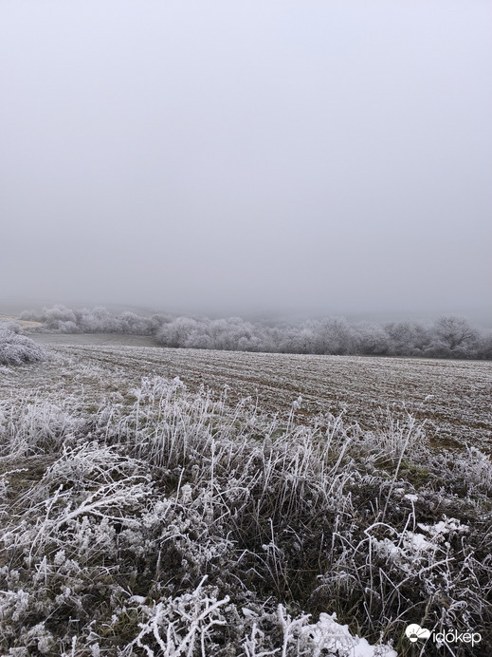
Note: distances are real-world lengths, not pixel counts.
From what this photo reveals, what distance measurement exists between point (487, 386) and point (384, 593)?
11.8 metres

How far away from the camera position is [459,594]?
7.36ft

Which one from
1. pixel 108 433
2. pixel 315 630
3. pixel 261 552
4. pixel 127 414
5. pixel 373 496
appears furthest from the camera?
pixel 127 414

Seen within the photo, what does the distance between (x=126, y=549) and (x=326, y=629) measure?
1632 mm

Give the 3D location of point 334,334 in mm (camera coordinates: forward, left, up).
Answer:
(38562, -11514, -805)

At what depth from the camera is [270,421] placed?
21.7ft

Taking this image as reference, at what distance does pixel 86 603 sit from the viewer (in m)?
2.10

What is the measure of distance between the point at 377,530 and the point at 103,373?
35.5 feet

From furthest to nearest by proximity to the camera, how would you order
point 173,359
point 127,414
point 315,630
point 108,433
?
1. point 173,359
2. point 127,414
3. point 108,433
4. point 315,630

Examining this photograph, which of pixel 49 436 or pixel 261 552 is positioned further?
pixel 49 436

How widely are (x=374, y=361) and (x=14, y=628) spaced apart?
64.7ft

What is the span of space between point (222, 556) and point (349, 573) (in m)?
1.08

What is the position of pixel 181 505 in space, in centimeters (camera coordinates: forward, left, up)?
(279, 61, -167)

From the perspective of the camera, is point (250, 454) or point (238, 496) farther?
point (250, 454)

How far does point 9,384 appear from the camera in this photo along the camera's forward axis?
352 inches

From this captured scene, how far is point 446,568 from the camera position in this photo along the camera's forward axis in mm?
2506

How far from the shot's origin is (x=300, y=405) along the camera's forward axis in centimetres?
809

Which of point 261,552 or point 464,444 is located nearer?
point 261,552

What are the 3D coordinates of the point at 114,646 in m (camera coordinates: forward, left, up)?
(1.79, 0.80, -1.92)

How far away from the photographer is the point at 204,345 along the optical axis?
38.5 m

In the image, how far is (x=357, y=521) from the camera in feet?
9.80

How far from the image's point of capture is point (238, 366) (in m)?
14.3

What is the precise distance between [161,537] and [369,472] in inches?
112
